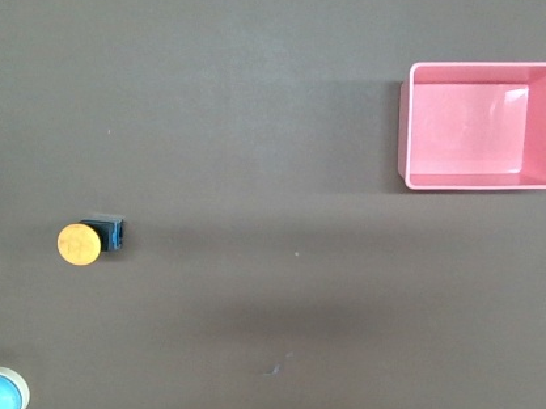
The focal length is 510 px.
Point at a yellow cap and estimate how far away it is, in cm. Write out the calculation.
Position in the image: (79, 241)
Endpoints: (58, 244), (100, 244)
Size in pixels = 100 - 58 = 42 px
Real size ≈ 3.8 cm
Distance = focal length * real size / size in pixels = 510 * 3.8 / 42 = 46.1 cm
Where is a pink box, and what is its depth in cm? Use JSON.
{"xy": [483, 125], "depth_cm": 51.0}
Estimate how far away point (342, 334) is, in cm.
56.1
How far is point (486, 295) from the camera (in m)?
0.55
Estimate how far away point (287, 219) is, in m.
0.53
